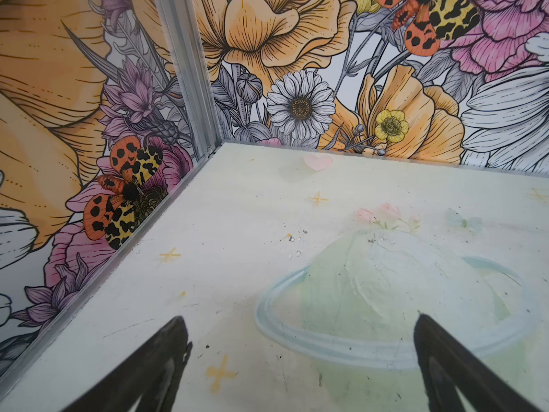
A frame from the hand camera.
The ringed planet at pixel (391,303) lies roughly 0.163 m from the fingertips.
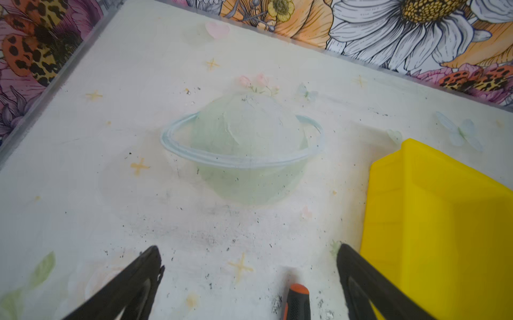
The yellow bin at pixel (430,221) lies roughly 0.364 m from the fingertips.
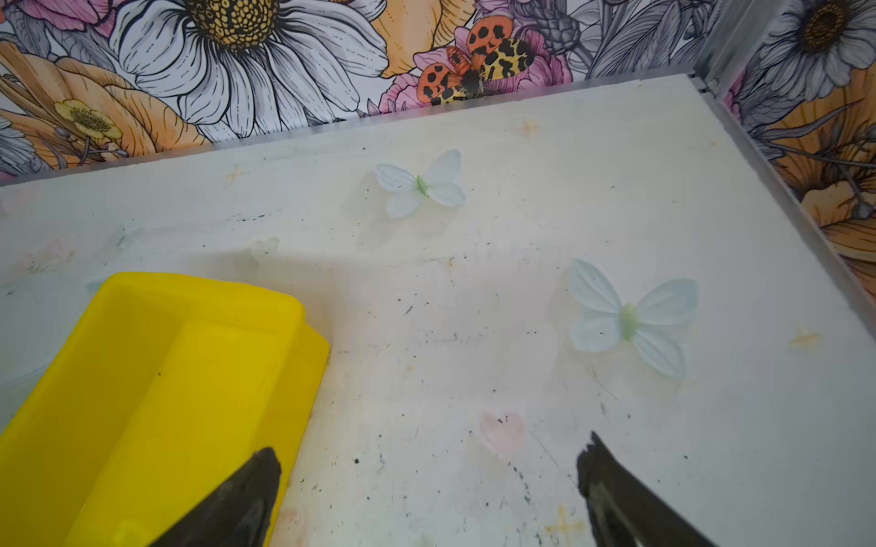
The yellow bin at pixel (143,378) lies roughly 0.309 m from the fingertips.
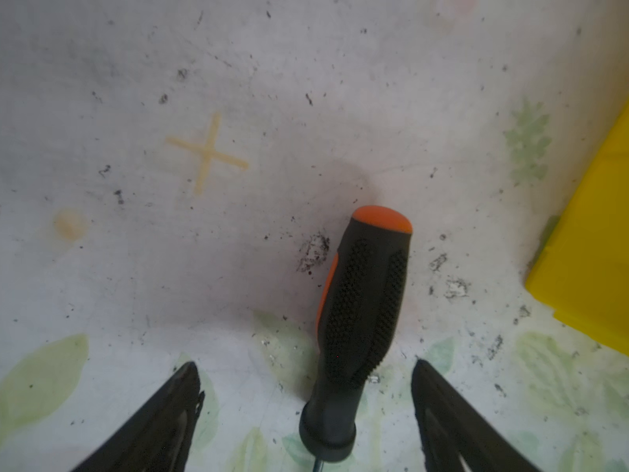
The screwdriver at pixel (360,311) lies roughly 0.030 m from the fingertips.
